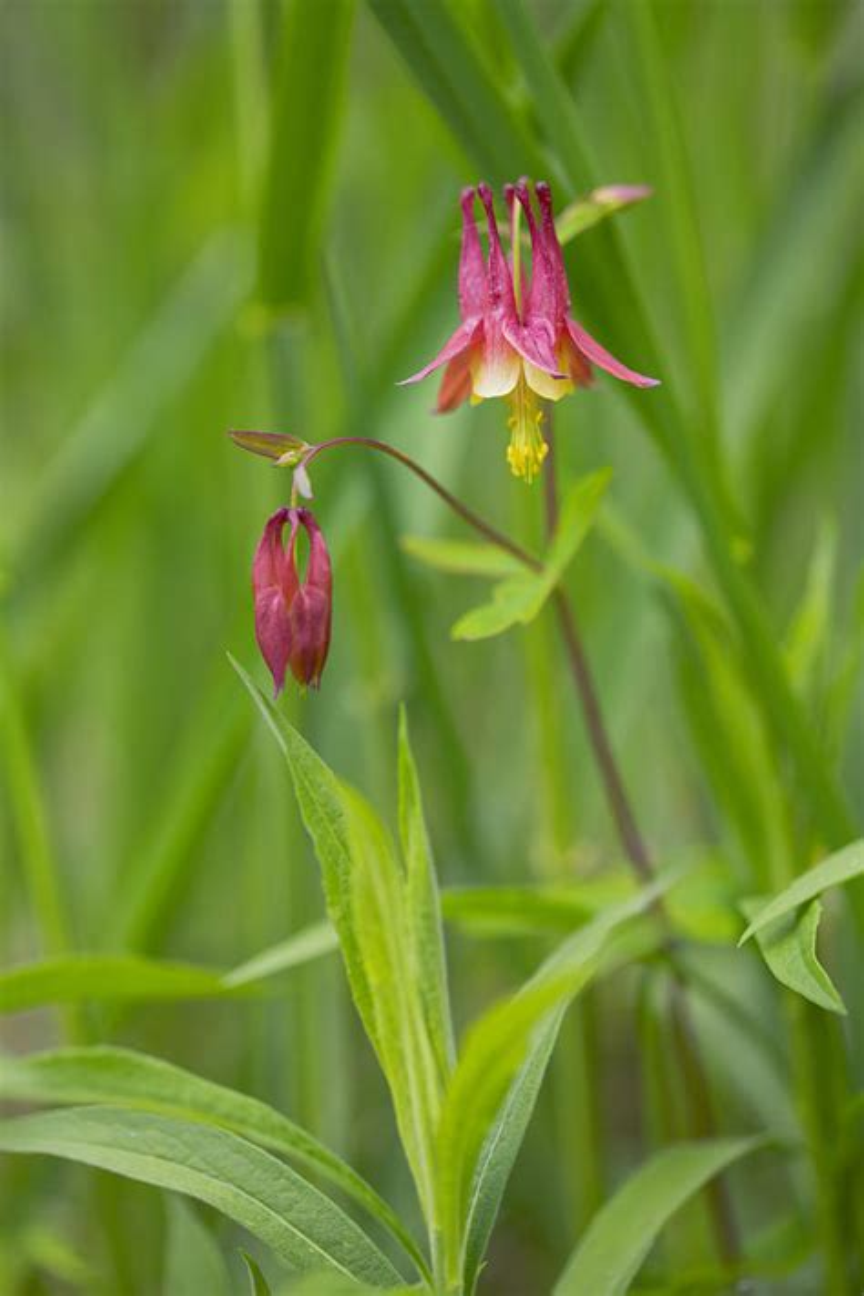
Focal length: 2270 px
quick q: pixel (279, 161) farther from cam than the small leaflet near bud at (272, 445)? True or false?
true
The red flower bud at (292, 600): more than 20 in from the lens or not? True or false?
false
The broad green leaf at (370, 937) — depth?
The broad green leaf at (370, 937) sits about 11.1 in away.
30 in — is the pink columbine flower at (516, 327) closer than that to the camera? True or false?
true
